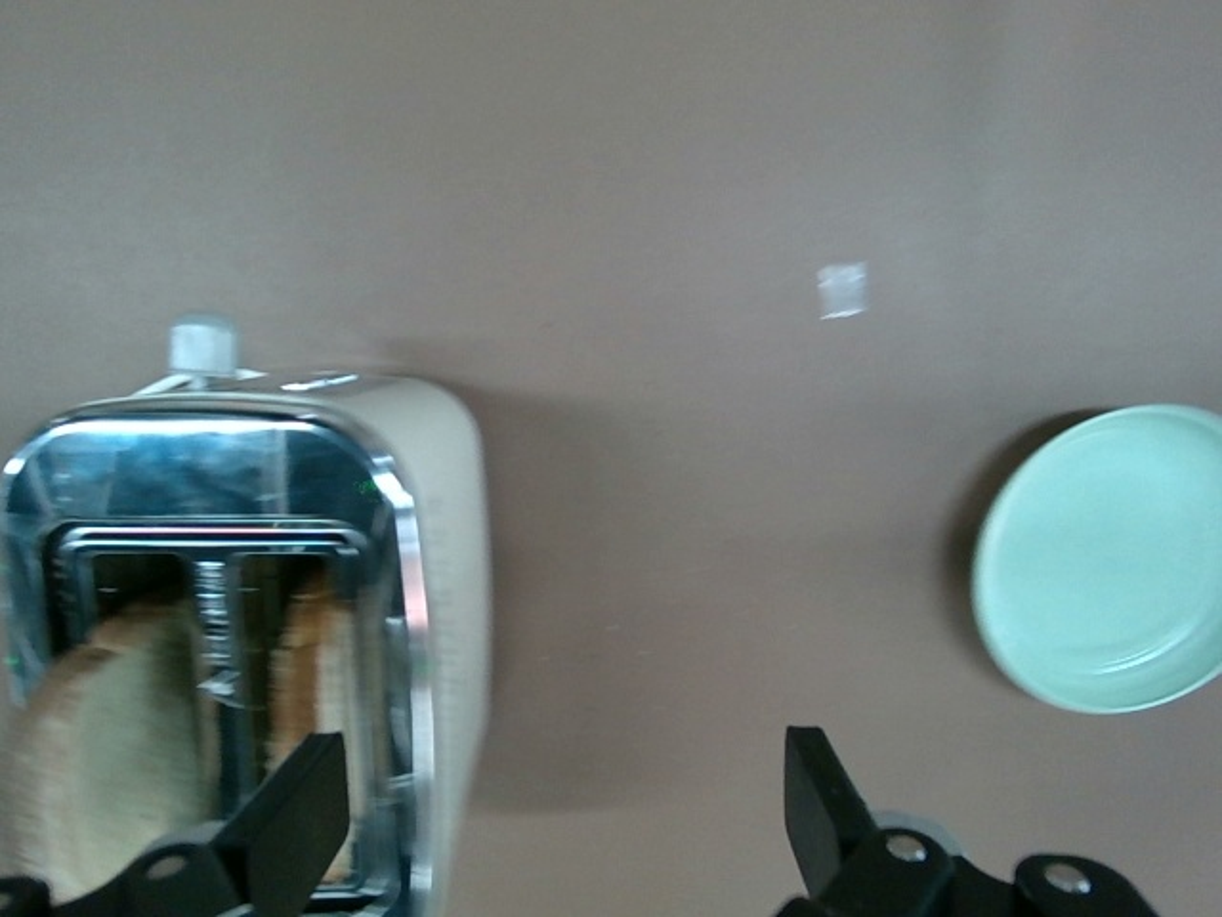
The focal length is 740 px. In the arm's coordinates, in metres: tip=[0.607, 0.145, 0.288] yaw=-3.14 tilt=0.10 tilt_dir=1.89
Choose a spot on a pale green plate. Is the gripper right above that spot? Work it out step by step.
Pale green plate: pixel (1096, 577)
Spot straight below the gripper: (584, 480)
Offset right in the image ≈ 0.328 m
Offset up in the image ≈ -0.072 m
Image right, in the arm's axes = (cos(yaw), sin(yaw)) = (cos(-3.14), sin(-3.14)) = (-1.000, -0.002)
Image up, in the arm's axes = (-sin(yaw), cos(yaw)) = (0.002, -1.000)
Move = offset right * image right + offset up * image up = 0.328 * (-1.000, -0.002) + (-0.072) * (0.002, -1.000) = (-0.328, 0.071) m
New position = tip + move = (0.607, 0.145) + (-0.328, 0.071) = (0.279, 0.216) m
Distance to move = sqrt((-0.328)^2 + 0.071^2) = 0.336 m
Lined up (within 0.02 m)? 0.336 >= 0.02, so no
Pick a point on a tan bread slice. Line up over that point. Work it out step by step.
Tan bread slice: pixel (316, 650)
Spot straight below the gripper: (584, 480)
Offset right in the image ≈ -0.100 m
Offset up in the image ≈ -0.026 m
Image right, in the arm's axes = (cos(yaw), sin(yaw)) = (cos(-3.14), sin(-3.14)) = (-1.000, -0.002)
Image up, in the arm's axes = (-sin(yaw), cos(yaw)) = (0.002, -1.000)
Move = offset right * image right + offset up * image up = -0.100 * (-1.000, -0.002) + (-0.026) * (0.002, -1.000) = (0.100, 0.026) m
New position = tip + move = (0.607, 0.145) + (0.100, 0.026) = (0.707, 0.171) m
Distance to move = sqrt(0.100^2 + 0.026^2) = 0.103 m
Lined up to begin with (within 0.02 m)? 0.103 >= 0.02, so no
